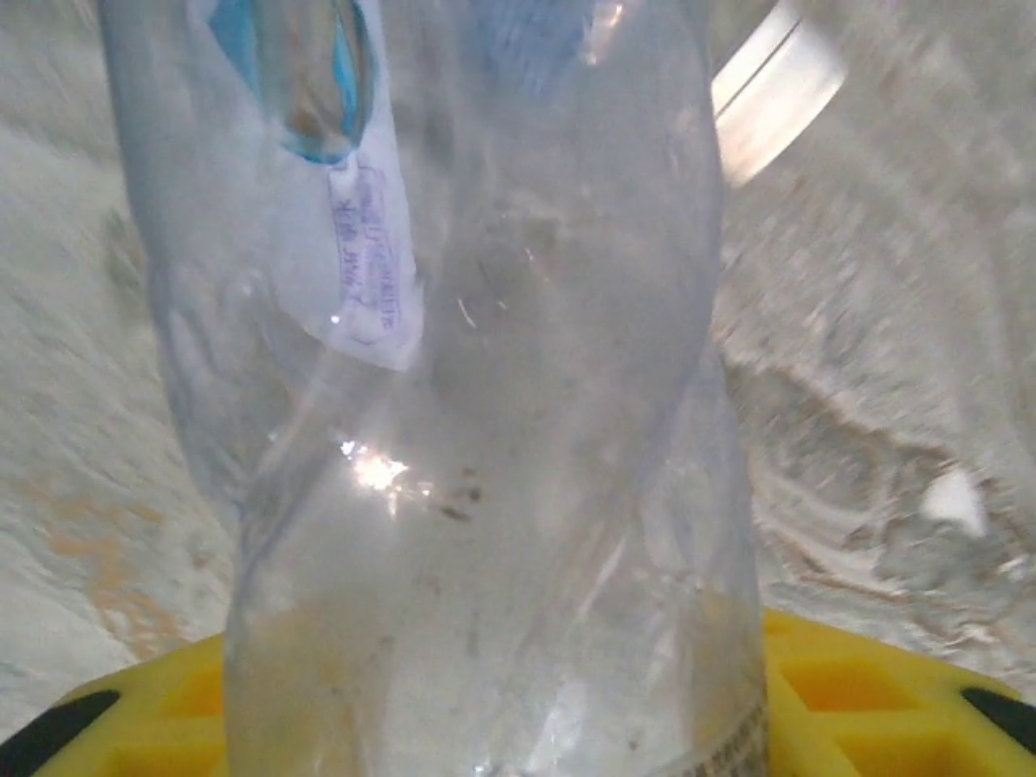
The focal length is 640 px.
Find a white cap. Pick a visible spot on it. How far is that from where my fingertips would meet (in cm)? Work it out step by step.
Where the fingertips would meet: at (534, 628), depth: about 9.3 cm
White cap: at (785, 73), depth: about 18.0 cm
Ahead = object depth - fingertip depth = 18.0 - 9.3 = 8.7 cm
Right of the fingertips: about 7.3 cm
Down from the fingertips: about -12.5 cm
Distance = sqrt(ahead^2 + right^2 + down^2) = sqrt(8.7^2 + 7.3^2 + (-12.5)^2) = 16.9 cm
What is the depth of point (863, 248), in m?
0.180
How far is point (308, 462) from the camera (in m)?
0.140
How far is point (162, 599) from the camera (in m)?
0.130
